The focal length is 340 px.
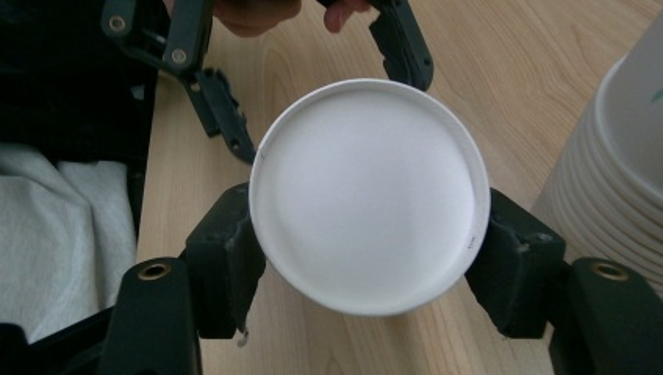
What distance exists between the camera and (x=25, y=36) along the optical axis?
0.872 ft

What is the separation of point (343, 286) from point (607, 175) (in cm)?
7.9

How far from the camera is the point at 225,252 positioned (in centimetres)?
6.8

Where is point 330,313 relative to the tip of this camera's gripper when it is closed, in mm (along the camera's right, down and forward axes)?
(-9, 63, 75)

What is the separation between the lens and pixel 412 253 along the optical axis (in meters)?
0.078

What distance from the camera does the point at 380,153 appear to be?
0.080 m

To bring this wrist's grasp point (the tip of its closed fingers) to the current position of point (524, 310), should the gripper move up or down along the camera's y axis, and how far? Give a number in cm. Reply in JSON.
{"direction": "down", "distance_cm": 2.0}

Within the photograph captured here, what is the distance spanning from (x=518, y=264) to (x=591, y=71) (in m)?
0.222

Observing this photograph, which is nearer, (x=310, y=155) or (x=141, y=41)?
(x=310, y=155)

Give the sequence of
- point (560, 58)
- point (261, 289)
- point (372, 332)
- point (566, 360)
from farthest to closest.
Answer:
point (560, 58)
point (261, 289)
point (372, 332)
point (566, 360)

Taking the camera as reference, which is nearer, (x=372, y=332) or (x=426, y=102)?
(x=426, y=102)

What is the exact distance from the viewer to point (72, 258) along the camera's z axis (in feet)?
0.788

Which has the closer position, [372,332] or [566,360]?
[566,360]

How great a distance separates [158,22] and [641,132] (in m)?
0.156

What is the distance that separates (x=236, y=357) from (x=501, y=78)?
0.248 meters

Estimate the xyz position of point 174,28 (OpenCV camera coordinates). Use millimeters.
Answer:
(-56, -56, 120)

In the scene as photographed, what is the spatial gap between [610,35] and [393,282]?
0.269 meters

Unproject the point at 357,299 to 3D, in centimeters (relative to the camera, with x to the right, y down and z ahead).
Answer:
(0.6, 2.5, 7.7)

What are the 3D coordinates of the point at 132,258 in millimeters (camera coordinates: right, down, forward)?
(-147, 53, 250)

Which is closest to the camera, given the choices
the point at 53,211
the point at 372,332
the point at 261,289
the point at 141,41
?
the point at 141,41

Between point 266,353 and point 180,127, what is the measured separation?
21.0 centimetres

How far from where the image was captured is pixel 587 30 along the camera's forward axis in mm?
240

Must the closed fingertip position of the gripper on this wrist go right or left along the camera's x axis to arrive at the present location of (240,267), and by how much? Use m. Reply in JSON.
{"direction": "left", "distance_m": 0.029}

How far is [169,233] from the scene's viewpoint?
9.59 inches

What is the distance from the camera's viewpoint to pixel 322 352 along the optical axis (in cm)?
17.8

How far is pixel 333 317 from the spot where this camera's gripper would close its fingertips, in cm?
9.8

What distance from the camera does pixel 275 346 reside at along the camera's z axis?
0.185 m
